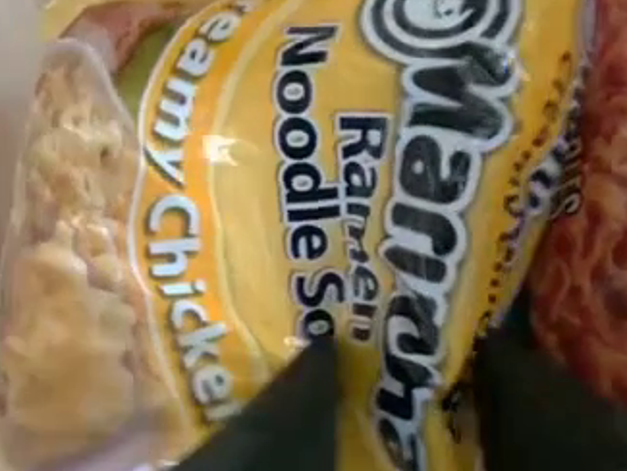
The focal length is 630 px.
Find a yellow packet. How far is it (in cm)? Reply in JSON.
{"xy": [288, 172], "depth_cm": 9.9}
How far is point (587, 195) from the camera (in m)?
0.091
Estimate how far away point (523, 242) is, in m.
0.094
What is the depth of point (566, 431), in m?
0.069
